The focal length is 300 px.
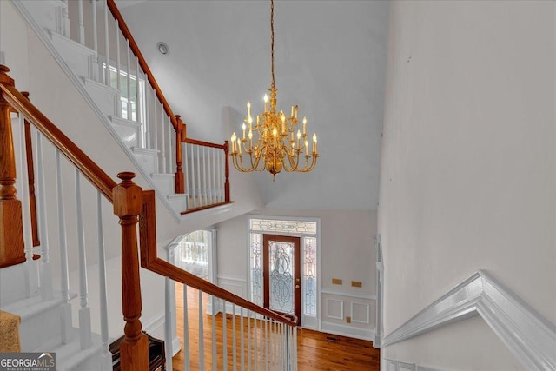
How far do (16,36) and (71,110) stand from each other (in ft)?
1.69

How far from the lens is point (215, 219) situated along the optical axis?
408cm

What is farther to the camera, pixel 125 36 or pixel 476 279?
pixel 125 36

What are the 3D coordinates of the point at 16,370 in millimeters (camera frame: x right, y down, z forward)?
(-996, 706, 1162)

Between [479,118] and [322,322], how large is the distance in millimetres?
6259

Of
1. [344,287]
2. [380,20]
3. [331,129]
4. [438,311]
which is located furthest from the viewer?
[344,287]

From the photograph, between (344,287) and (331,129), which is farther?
(344,287)

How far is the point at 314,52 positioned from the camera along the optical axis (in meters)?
3.82

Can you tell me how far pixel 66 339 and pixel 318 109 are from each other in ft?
12.6

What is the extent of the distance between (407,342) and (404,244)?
0.55 meters

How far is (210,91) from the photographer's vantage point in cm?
471

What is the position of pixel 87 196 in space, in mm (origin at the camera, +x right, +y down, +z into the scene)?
(-1442, 85, 2303)

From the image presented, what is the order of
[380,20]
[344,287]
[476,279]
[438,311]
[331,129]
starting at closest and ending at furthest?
[476,279] < [438,311] < [380,20] < [331,129] < [344,287]

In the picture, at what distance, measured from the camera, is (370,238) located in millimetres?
5941

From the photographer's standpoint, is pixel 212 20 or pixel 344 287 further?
pixel 344 287

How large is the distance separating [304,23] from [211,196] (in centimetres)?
249

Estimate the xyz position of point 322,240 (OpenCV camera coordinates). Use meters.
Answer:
(0.92, 1.13, 6.26)

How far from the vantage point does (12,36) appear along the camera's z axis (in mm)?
1934

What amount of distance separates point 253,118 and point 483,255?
172 inches

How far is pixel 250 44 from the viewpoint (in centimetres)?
399

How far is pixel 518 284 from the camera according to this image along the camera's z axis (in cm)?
55

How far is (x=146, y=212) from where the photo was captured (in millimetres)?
1126

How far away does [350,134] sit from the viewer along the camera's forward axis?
15.2 ft
